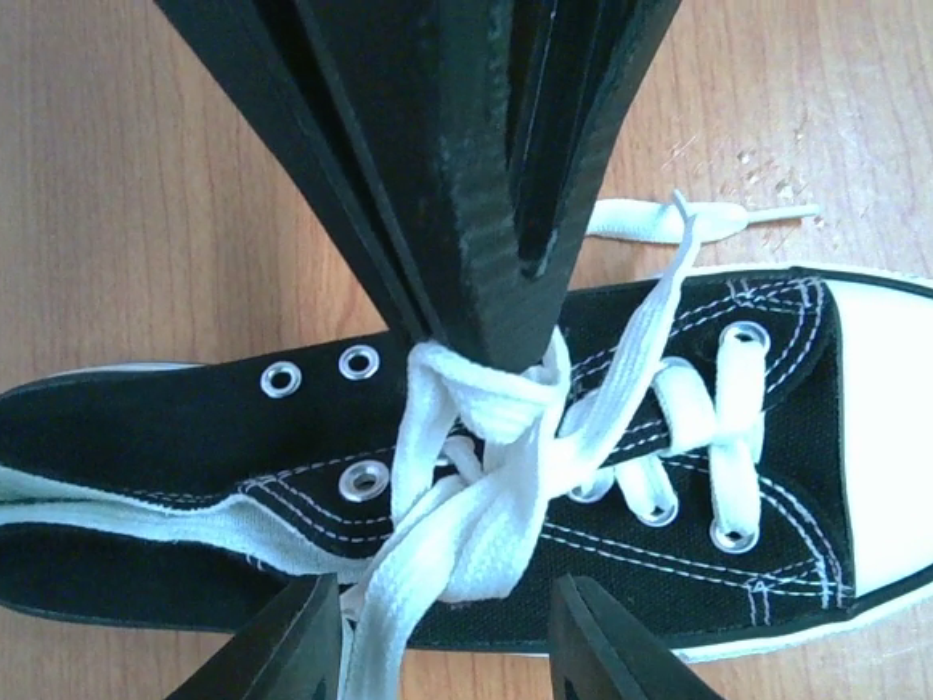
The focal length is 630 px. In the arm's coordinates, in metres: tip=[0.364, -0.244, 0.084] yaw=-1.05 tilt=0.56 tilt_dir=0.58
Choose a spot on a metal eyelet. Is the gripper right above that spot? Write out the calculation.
Metal eyelet: at (281, 378)
Spot straight below the gripper: (447, 614)
Offset right in the image ~ -0.038 m
Offset up in the image ~ 0.042 m
Image right, in the arm's axes = (cos(yaw), sin(yaw)) = (cos(-1.05), sin(-1.05)) = (0.498, -0.867)
Image up, in the arm's axes = (-sin(yaw), cos(yaw)) = (0.867, 0.498)
Move = offset right * image right + offset up * image up = -0.038 * (0.498, -0.867) + 0.042 * (0.867, 0.498) = (0.017, 0.054) m
Goal = tip + move = (0.364, -0.244) + (0.017, 0.054) = (0.381, -0.190) m
Distance to move = sqrt(0.017**2 + 0.054**2) = 0.057 m
Lined up (within 0.02 m)? 0.057 >= 0.02, so no
